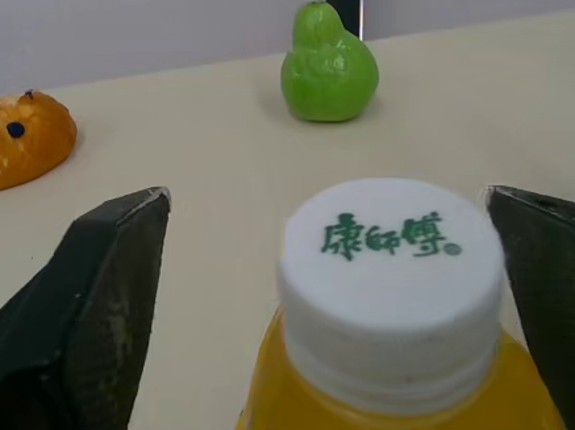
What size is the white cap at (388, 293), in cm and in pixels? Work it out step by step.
Actual span ≈ 3.4 cm
Edges: (382, 412), (395, 180)
Span in the image = √((395 − 382)² + (412 − 180)²) = 232 px
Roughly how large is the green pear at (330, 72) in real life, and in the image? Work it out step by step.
Actual span ≈ 7.1 cm
Edges: (317, 120), (343, 26)
Span in the image = √((343 − 317)² + (120 − 26)²) = 98 px
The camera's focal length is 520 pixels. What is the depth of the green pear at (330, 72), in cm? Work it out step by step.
Depth = focal length × actual span / span in the image = 520 × 7.1 / 98 = 37.7 cm
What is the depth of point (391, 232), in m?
0.076
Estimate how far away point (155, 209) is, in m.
0.087
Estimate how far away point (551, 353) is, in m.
0.073
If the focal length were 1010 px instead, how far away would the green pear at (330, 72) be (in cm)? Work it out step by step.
Depth = focal length × actual span / span in the image = 1010 × 7.1 / 98 = 73.2 cm
